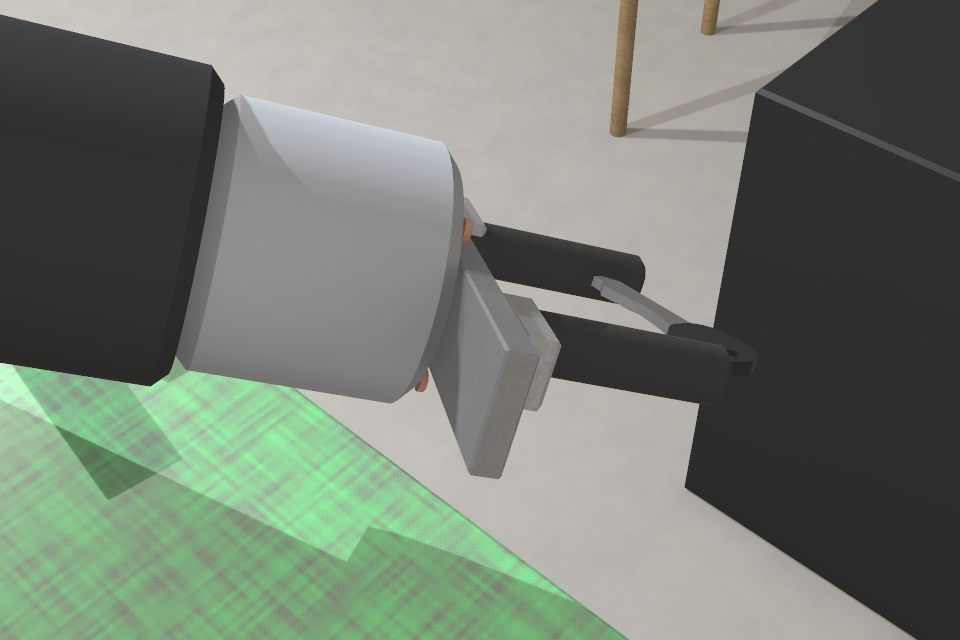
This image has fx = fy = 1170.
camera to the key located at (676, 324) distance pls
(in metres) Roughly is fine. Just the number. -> 0.26
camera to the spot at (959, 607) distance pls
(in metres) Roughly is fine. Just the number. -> 1.23
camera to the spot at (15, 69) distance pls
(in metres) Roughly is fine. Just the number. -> 0.20
